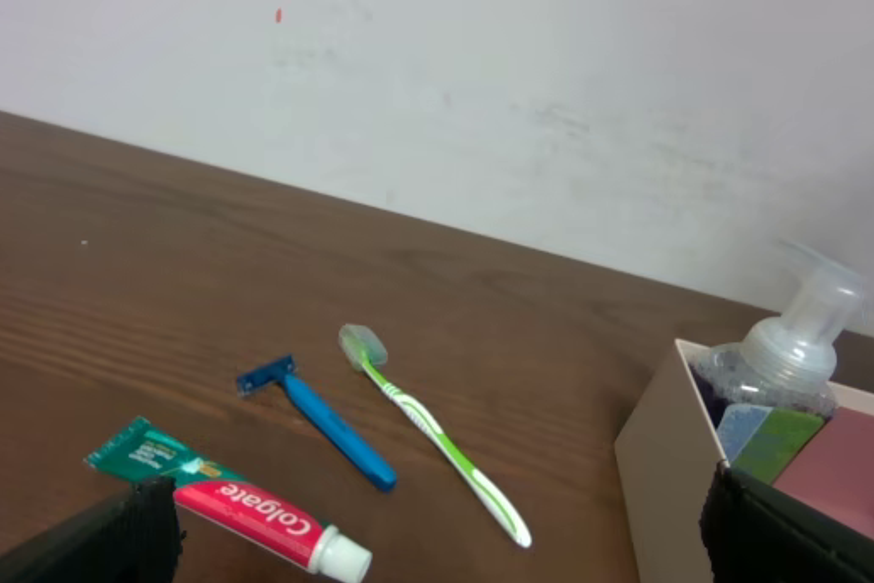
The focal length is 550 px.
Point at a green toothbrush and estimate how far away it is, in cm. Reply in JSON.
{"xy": [361, 344], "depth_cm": 38.5}
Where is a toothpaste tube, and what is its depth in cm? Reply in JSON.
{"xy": [143, 455], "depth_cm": 27.3}
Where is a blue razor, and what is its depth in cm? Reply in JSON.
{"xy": [278, 372], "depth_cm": 34.6}
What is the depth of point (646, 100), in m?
0.539
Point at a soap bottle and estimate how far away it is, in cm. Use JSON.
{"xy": [771, 372], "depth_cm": 28.6}
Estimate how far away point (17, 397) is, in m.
0.298
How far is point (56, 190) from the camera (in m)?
0.493
